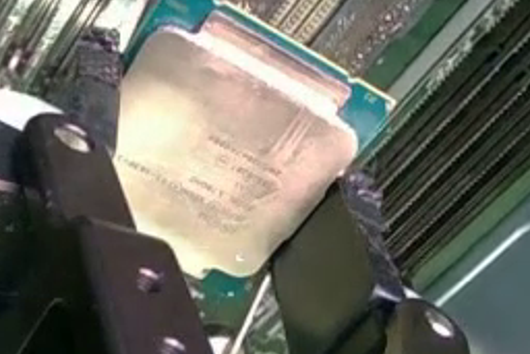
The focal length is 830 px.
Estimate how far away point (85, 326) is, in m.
0.080
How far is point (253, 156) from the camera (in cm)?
14.5
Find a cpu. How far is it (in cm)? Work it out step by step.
Position in the image: (255, 123)
Endpoints: (119, 85), (317, 201)
Apparent size = sqrt((317 - 119)^2 + (201 - 85)^2) = 229 px
Physical size ≈ 4.2 cm
Distance = focal length * physical size / apparent size = 830 * 4.2 / 229 = 15.2 cm
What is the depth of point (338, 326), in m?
0.132
